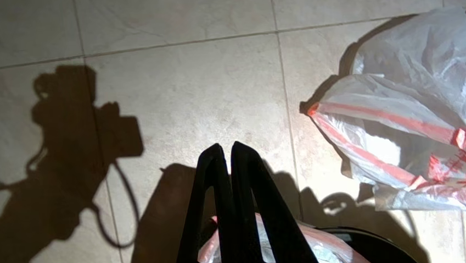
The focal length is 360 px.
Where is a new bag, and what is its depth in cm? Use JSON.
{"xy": [448, 111], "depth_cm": 42.2}
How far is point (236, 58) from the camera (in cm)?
57.4
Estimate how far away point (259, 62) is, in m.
0.576
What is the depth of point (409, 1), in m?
0.615
